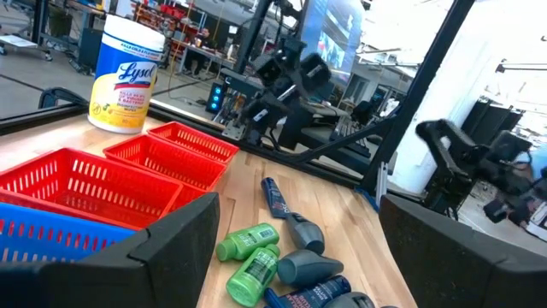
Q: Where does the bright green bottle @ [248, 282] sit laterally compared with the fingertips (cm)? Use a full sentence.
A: To line the gripper up with the bright green bottle @ [248, 282], it needs to move 3.8 cm to the left.
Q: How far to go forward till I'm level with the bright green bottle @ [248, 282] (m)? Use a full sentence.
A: Ignoring sideways offset, the bright green bottle @ [248, 282] is ahead of the fingertips along the tool axis by 0.116 m.
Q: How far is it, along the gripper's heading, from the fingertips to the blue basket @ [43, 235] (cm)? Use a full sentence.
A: The fingertips would come level with the blue basket @ [43, 235] after a forward move of 9.7 cm.
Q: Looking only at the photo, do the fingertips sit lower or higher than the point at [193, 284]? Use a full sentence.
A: The fingertips are higher in the photo.
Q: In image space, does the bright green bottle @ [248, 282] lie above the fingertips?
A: No.
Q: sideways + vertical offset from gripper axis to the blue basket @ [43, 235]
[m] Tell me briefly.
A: Shift 0.207 m to the left and 0.087 m down.
